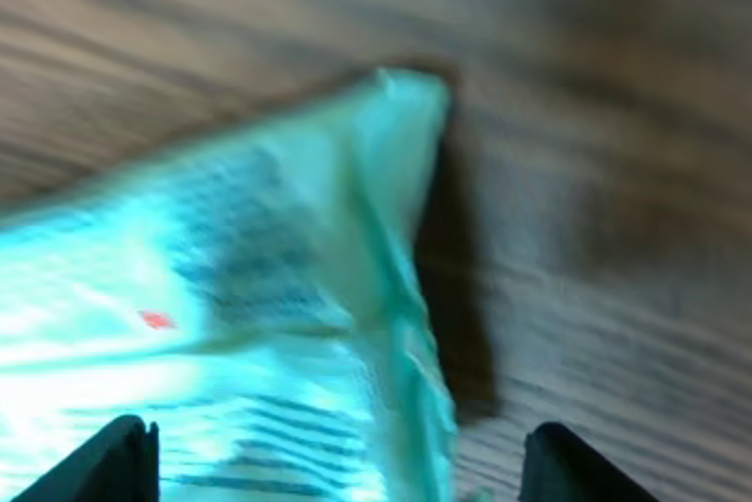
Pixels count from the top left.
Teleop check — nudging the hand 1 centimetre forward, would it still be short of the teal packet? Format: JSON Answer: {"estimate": true}
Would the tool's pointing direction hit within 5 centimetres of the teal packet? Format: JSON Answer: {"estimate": true}
